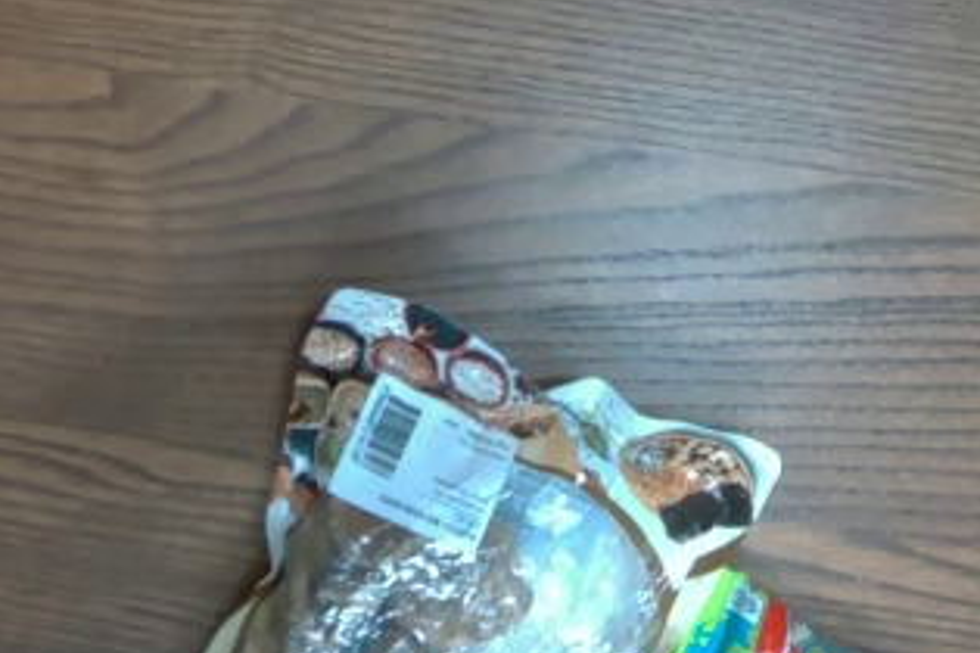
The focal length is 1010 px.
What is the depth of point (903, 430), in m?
0.344
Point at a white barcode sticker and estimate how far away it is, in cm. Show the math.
Pixel: (421, 471)
Opposite edges: (354, 432), (496, 496)
Span in the image = √((496 - 354)² + (496 - 432)²) = 156 px
Physical span ≈ 4.7 cm
Distance = focal length · physical span / span in the image = 1010 · 4.7 / 156 = 30.4 cm
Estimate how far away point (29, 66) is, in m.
0.351
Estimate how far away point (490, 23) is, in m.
0.355
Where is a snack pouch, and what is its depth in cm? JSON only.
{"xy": [505, 520], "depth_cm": 30.3}
